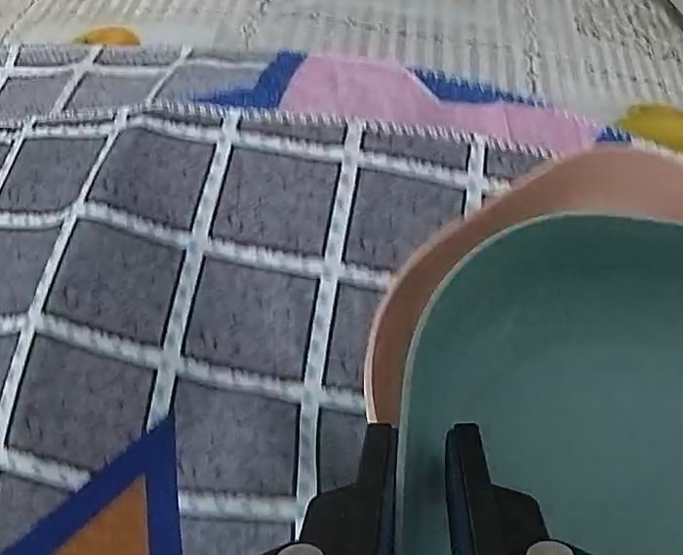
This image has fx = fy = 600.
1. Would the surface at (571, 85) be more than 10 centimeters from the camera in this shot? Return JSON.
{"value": true}
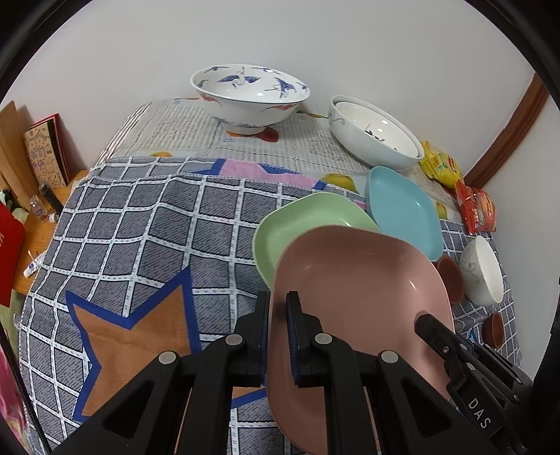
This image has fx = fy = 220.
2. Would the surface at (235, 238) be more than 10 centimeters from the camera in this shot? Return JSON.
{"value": true}
